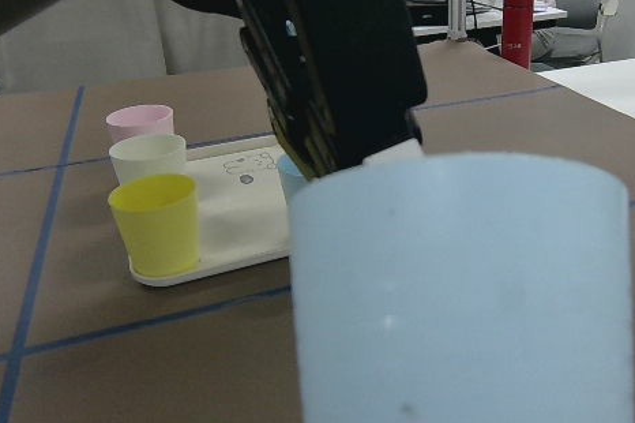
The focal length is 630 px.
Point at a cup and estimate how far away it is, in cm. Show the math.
Location: (156, 217)
Edges: (151, 176), (156, 276)
Apparent span = sqrt((156 - 151)**2 + (276 - 176)**2) = 100 px
Physical span ~ 9.6 cm
Distance = focal length * physical span / apparent span = 630 * 9.6 / 100 = 60.5 cm
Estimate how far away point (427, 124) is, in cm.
96.1
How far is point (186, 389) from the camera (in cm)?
46.6
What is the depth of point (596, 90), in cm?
142.4
